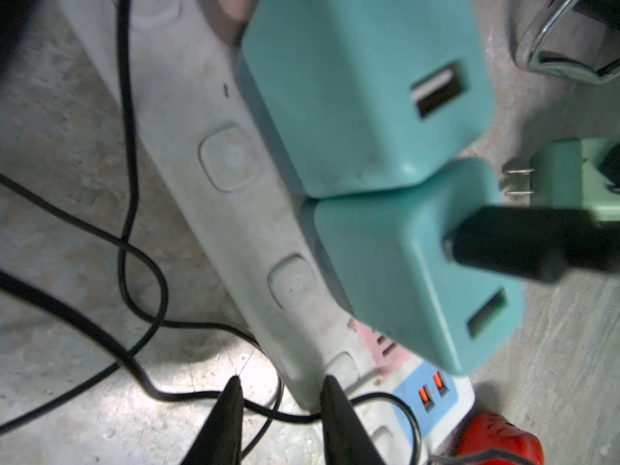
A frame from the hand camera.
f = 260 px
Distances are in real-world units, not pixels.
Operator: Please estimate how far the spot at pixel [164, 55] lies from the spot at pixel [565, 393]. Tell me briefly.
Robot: About 37.6 centimetres apart.
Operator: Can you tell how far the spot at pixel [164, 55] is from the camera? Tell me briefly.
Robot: It's about 6.3 centimetres away.
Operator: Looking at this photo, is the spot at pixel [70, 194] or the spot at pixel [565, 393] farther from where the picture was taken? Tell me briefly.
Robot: Probably the spot at pixel [565, 393].
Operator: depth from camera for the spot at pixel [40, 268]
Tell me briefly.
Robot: I'd say 7.7 centimetres.
